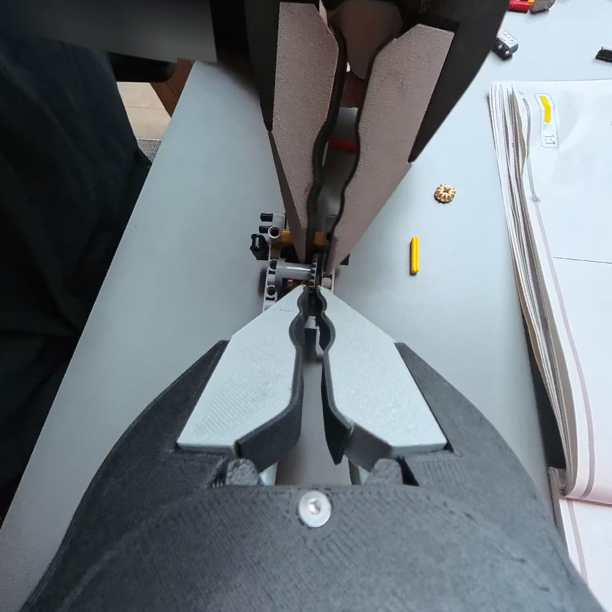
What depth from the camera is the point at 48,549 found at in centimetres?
14.5

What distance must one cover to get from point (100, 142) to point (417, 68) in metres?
0.194

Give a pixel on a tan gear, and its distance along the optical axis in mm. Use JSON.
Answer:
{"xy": [445, 193], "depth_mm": 185}

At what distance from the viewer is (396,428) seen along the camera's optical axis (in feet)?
0.218

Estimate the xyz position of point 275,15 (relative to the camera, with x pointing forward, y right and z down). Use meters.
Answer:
(0.108, -0.011, -0.108)

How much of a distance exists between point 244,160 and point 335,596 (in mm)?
236

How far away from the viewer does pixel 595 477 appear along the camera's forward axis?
115 mm

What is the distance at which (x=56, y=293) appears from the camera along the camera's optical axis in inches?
6.63

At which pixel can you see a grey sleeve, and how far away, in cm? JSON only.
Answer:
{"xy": [292, 270], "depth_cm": 14.9}

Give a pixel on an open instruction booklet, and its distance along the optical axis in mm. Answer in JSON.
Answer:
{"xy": [593, 271], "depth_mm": 150}

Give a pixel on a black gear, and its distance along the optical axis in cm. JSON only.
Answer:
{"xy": [315, 267], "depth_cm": 14.9}

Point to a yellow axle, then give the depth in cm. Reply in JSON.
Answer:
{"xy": [415, 254], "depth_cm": 17.0}

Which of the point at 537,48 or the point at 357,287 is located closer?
the point at 357,287

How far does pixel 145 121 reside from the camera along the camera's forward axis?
4.048 feet

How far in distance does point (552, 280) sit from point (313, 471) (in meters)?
0.162

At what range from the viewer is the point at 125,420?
16.3cm

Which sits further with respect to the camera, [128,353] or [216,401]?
[128,353]

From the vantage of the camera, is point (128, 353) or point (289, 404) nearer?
point (289, 404)

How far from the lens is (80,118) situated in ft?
0.580

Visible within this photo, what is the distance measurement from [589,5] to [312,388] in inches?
14.35

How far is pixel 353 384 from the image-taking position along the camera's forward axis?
79 mm

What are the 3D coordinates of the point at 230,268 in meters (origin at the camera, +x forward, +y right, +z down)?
(0.187, -0.049, -0.024)
